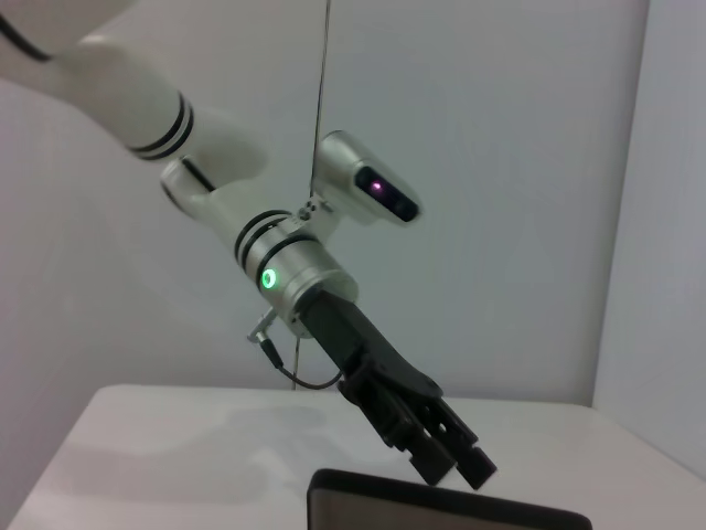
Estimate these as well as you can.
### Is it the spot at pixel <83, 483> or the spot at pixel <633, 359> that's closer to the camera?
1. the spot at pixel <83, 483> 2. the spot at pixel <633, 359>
1

